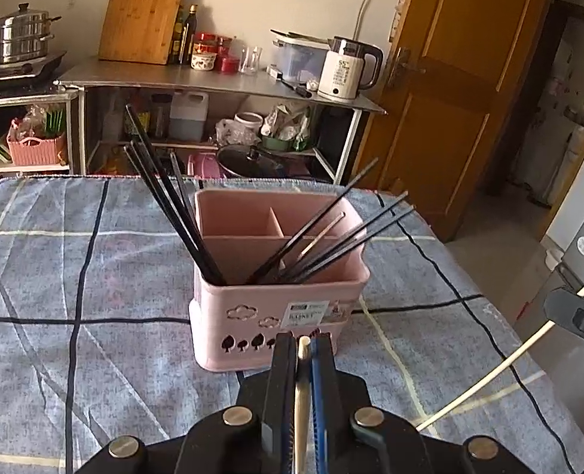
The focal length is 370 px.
1. What is the direct line distance between point column 570, row 329 and the blue checked tablecloth at column 70, row 285 (millimetres)? Number only.
450
2. What is the direct line distance between point column 430, row 348 and point column 470, row 339 (millimetres)? Number only.
69
3. What is the direct line distance between point column 271, row 307 and point column 490, row 457 (millimetres)? Number only.
249
4. What is the direct line distance between point column 95, row 101 and point column 57, row 25 (millimetres)? Number only.
473
5. Work out how far point column 470, row 339 is from the camera's viewpoint. Answer in millimetres. Number only.
423
6. Next: point column 430, row 348 or point column 57, row 25, which is closer to the camera?
point column 430, row 348
